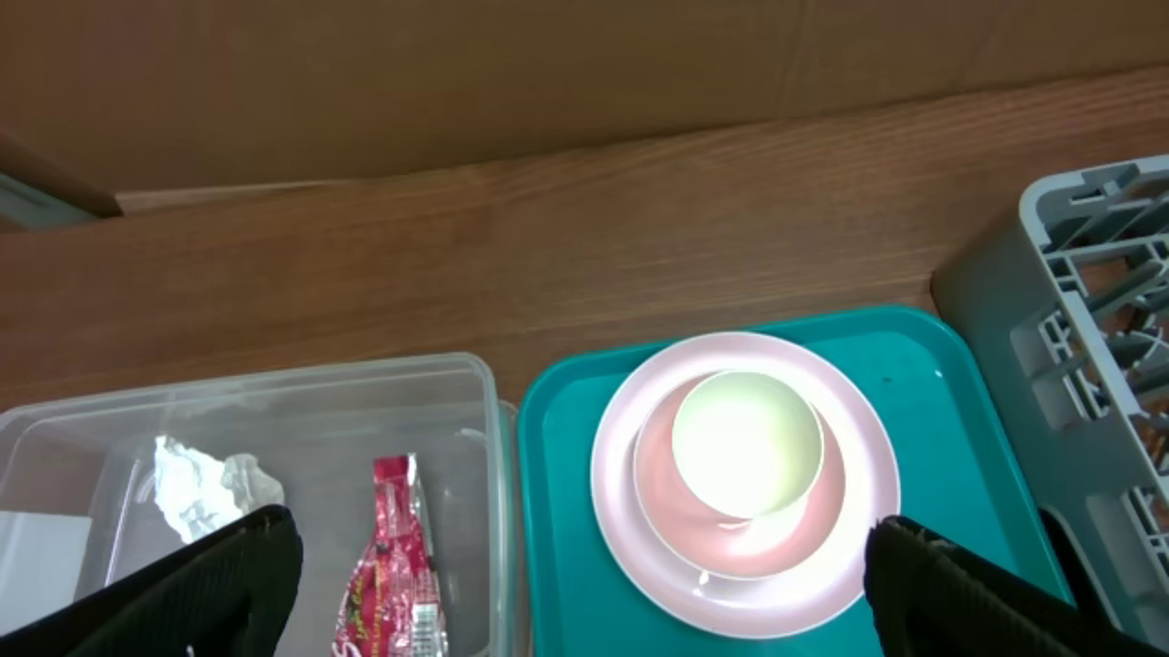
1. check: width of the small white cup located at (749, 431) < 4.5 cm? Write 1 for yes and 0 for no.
0
